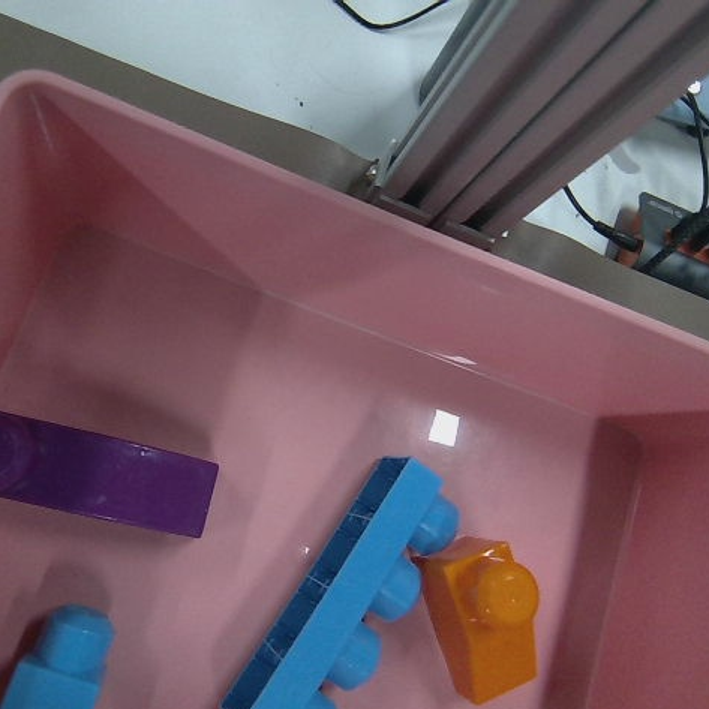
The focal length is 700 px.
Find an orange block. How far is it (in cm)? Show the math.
Location: (481, 595)
Edge pixels: (463, 539), (512, 687)
Size in the image = √((512 − 463)² + (687 − 539)²) = 156 px
Physical size ≈ 6.5 cm
Distance from the camera = focal length × physical size / size in the image = 700 × 6.5 / 156 = 29.2 cm
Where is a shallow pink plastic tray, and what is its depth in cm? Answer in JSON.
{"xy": [122, 276], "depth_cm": 31.9}
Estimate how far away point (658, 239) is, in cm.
47.7
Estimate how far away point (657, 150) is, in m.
0.532
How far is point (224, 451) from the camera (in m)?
0.313
